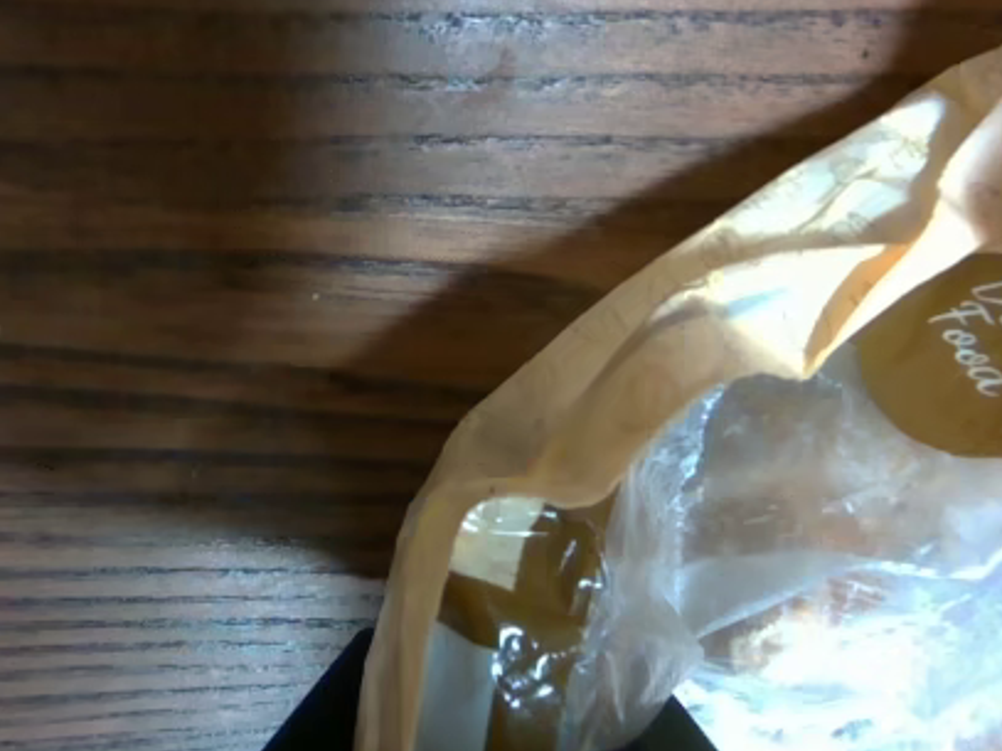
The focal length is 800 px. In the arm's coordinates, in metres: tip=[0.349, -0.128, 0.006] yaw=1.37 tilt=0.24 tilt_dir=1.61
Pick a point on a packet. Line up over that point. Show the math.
Packet: at (850, 501)
Spot straight below the gripper: (458, 593)
Error right in the picture ~ 0.044 m
Error up in the picture ~ 0.018 m
Picture right, in the arm's axes = (cos(yaw), sin(yaw)) = (cos(1.37), sin(1.37)) = (0.199, 0.980)
Picture up, in the arm's axes = (-sin(yaw), cos(yaw)) = (-0.980, 0.199)
Move = error right * picture right + error up * picture up = 0.044 * (0.199, 0.980) + 0.018 * (-0.980, 0.199) = (-0.009, 0.047) m
New position = tip + move = (0.349, -0.128) + (-0.009, 0.047) = (0.340, -0.081) m
Length of the move = sqrt((-0.009)**2 + 0.047**2) = 0.048 m
Lined up before the move (within 0.02 m)? 0.048 >= 0.02, so no
